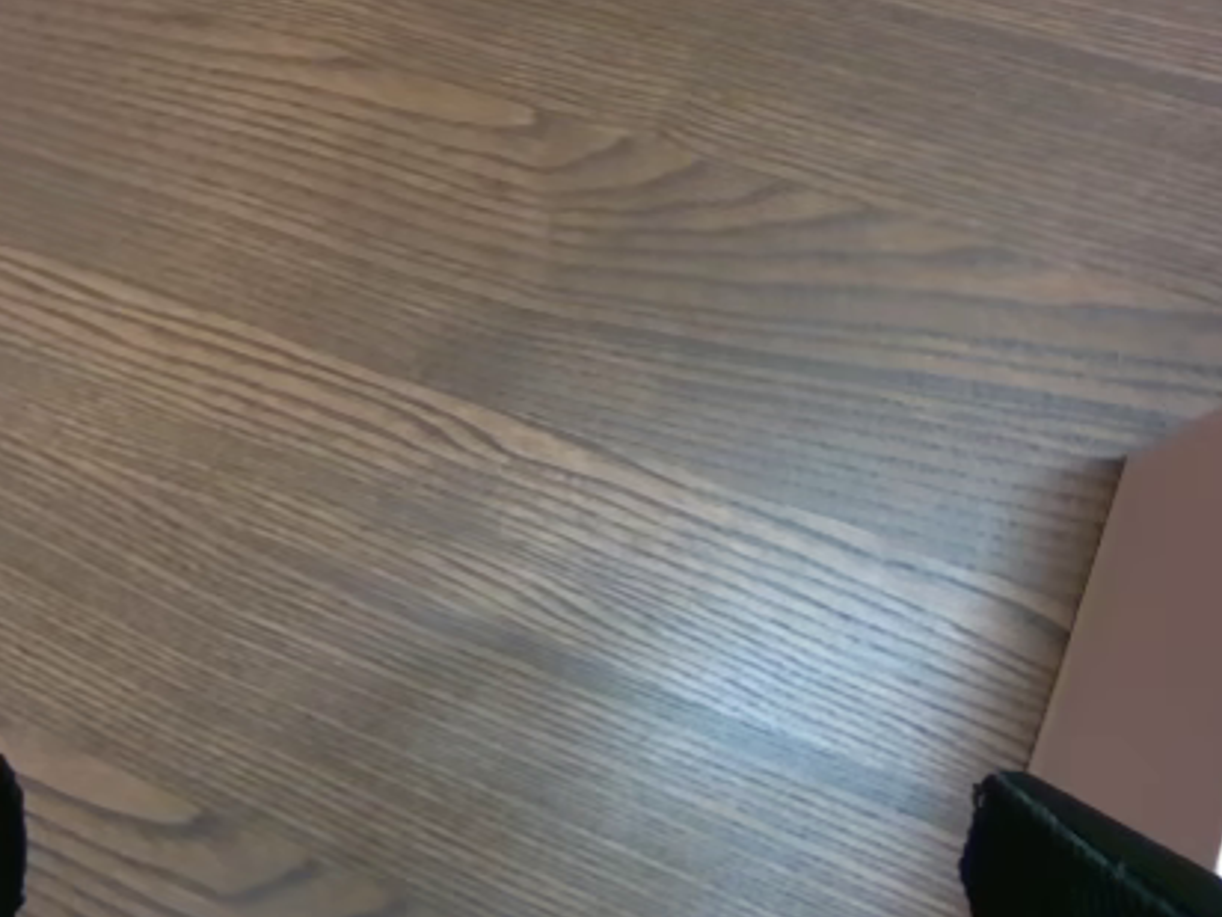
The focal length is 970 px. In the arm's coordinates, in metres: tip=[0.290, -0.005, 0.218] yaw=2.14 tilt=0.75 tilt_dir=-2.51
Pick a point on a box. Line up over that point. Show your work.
Box: at (1170, 746)
Going straight down, the gripper lands at: (543, 770)
Error right in the picture ≈ 0.153 m
Error up in the picture ≈ 0.008 m
Picture right, in the arm's axes = (cos(yaw), sin(yaw)) = (cos(2.14), sin(2.14)) = (-0.539, 0.842)
Picture up, in the arm's axes = (-sin(yaw), cos(yaw)) = (-0.842, -0.539)
Move = error right × picture right + error up × picture up = 0.153 × (-0.539, 0.842) + 0.008 × (-0.842, -0.539) = (-0.089, 0.125) m
New position = tip + move = (0.290, -0.005) + (-0.089, 0.125) = (0.201, 0.120) m
Length of the move = √((-0.089)² + 0.125²) = 0.153 m
Lined up already (within 0.02 m)? 0.153 ≥ 0.02, so no
